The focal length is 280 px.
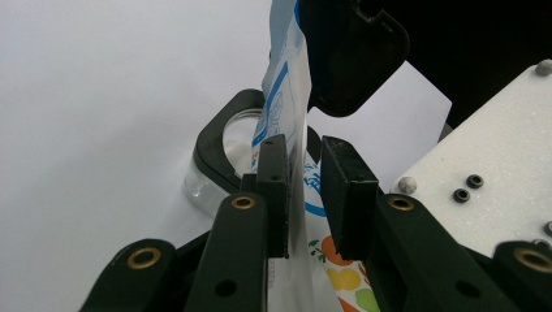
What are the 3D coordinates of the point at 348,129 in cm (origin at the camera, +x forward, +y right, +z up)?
(33.9, 8.6, 3.2)

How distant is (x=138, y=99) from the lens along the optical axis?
0.252 metres

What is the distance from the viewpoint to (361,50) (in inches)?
6.78

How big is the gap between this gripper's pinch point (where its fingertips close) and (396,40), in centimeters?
10.4

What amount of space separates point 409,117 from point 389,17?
0.270 meters

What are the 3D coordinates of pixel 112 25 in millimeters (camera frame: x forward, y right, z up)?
(275, -161, 129)

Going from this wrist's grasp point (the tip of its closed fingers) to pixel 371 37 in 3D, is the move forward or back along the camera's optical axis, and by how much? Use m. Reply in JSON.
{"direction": "forward", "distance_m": 0.055}

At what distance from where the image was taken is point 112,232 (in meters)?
0.200

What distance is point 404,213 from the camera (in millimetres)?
70

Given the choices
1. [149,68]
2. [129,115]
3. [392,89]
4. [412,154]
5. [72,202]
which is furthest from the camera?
[392,89]

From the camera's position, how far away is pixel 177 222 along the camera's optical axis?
0.220 m

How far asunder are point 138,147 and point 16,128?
0.270ft

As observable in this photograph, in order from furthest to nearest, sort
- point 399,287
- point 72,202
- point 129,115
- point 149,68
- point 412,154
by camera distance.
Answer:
point 412,154
point 149,68
point 129,115
point 72,202
point 399,287

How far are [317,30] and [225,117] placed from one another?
79 mm

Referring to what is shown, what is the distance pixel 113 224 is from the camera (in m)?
0.203

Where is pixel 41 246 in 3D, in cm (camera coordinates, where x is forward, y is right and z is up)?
(18.1, -15.2, -5.8)

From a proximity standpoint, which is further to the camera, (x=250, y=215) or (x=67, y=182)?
(x=67, y=182)

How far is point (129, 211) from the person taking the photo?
8.29 inches

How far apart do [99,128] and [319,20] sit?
0.620 ft

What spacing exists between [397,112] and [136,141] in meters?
0.330

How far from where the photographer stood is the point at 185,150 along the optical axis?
0.249 m

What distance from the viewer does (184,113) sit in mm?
263

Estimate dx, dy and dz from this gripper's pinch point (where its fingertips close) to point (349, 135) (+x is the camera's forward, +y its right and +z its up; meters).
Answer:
(0.224, 0.077, 0.026)

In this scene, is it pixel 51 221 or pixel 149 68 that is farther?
pixel 149 68

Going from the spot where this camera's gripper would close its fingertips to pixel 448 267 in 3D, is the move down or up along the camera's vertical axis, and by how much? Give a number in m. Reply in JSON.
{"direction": "down", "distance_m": 0.019}

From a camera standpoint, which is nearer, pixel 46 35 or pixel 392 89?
pixel 46 35

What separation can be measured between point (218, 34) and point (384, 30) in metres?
0.218
